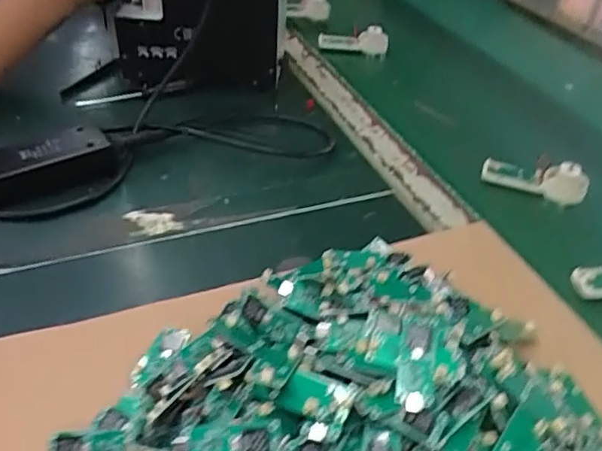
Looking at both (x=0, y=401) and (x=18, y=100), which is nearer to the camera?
(x=0, y=401)

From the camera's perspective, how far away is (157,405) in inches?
12.75

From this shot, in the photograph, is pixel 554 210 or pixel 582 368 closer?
pixel 582 368

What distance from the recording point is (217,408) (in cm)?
30.1

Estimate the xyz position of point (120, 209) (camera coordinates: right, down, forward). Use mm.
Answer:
(-153, -14, 483)

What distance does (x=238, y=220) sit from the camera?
48.1 centimetres

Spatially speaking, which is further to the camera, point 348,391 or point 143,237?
point 143,237

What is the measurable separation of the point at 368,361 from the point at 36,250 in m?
0.276

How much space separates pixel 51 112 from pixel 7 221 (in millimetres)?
215

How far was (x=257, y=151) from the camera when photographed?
1.757 ft

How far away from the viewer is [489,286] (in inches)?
18.31

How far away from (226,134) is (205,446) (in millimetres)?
310

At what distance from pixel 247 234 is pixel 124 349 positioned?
0.134 m

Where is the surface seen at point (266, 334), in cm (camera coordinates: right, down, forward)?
(-2.1, 6.6, 34.5)

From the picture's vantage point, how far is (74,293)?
1.512ft

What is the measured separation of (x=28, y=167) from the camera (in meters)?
0.478

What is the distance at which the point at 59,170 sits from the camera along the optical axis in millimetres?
496

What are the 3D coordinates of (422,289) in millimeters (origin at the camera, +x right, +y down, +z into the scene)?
(78, 41, 371)

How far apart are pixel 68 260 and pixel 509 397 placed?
327 mm

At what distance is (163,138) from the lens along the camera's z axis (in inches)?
21.16

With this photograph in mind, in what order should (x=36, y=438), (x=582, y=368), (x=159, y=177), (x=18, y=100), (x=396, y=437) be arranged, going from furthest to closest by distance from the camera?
(x=18, y=100)
(x=159, y=177)
(x=36, y=438)
(x=582, y=368)
(x=396, y=437)

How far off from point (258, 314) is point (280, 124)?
0.867ft

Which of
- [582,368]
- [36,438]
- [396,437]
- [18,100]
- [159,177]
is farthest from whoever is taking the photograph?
[18,100]
